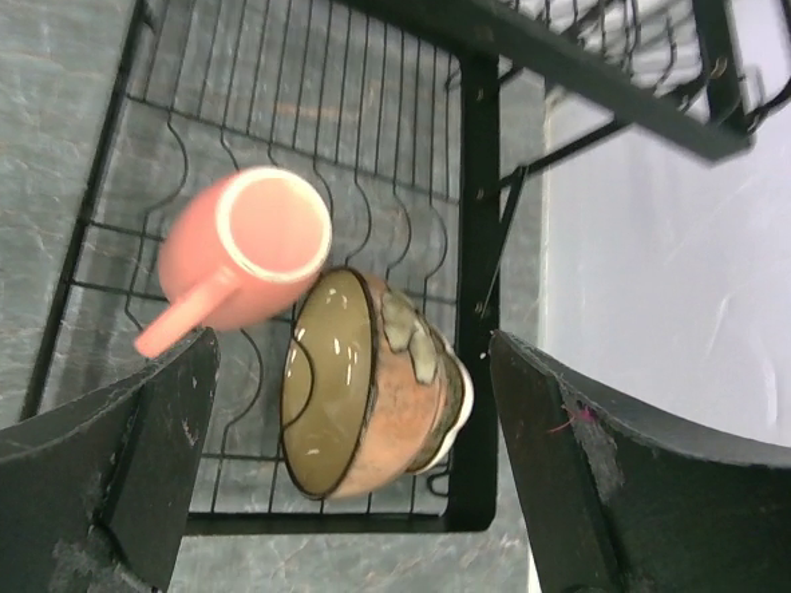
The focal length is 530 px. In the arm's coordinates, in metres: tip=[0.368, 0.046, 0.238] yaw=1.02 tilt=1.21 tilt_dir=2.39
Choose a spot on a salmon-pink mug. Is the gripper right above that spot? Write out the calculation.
Salmon-pink mug: at (245, 248)
Spot straight below the gripper: (197, 394)
Offset right in the picture ≈ -0.009 m (as if seen from straight overhead; perspective puts the point's pixel right of the landing spot)
Offset up in the picture ≈ 0.058 m
Picture right, in the arm's axes = (cos(yaw), sin(yaw)) = (cos(1.02), sin(1.02)) = (0.523, 0.852)
Picture up, in the arm's axes = (-sin(yaw), cos(yaw)) = (-0.852, 0.523)
Move = offset right × picture right + offset up × picture up = -0.009 × (0.523, 0.852) + 0.058 × (-0.852, 0.523) = (-0.054, 0.023) m
Goal = tip + move = (0.368, 0.046) + (-0.054, 0.023) = (0.314, 0.069) m
Length of the move = √((-0.054)² + 0.023²) = 0.059 m
Lined up (within 0.02 m)? 0.059 ≥ 0.02, so no
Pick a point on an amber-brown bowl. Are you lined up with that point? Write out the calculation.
Amber-brown bowl: at (387, 364)
Spot straight below the gripper: (197, 394)
Offset right in the picture ≈ 0.060 m
Offset up in the picture ≈ 0.007 m
Picture right, in the arm's axes = (cos(yaw), sin(yaw)) = (cos(1.02), sin(1.02)) = (0.523, 0.852)
Picture up, in the arm's axes = (-sin(yaw), cos(yaw)) = (-0.852, 0.523)
Move = offset right × picture right + offset up × picture up = 0.060 × (0.523, 0.852) + 0.007 × (-0.852, 0.523) = (0.025, 0.055) m
Goal = tip + move = (0.368, 0.046) + (0.025, 0.055) = (0.393, 0.101) m
Length of the move = √(0.025² + 0.055²) = 0.060 m
Lined up (within 0.02 m)? 0.060 ≥ 0.02, so no
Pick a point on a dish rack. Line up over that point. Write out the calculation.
Dish rack: at (355, 70)
Spot straight below the gripper: (197, 394)
Offset right in the picture ≈ 0.111 m
Offset up in the picture ≈ 0.282 m
Picture right, in the arm's axes = (cos(yaw), sin(yaw)) = (cos(1.02), sin(1.02)) = (0.523, 0.852)
Picture up, in the arm's axes = (-sin(yaw), cos(yaw)) = (-0.852, 0.523)
Move = offset right × picture right + offset up × picture up = 0.111 × (0.523, 0.852) + 0.282 × (-0.852, 0.523) = (-0.182, 0.242) m
Goal = tip + move = (0.368, 0.046) + (-0.182, 0.242) = (0.186, 0.288) m
Length of the move = √((-0.182)² + 0.242²) = 0.303 m
Lined up already (within 0.02 m)? 0.303 ≥ 0.02, so no
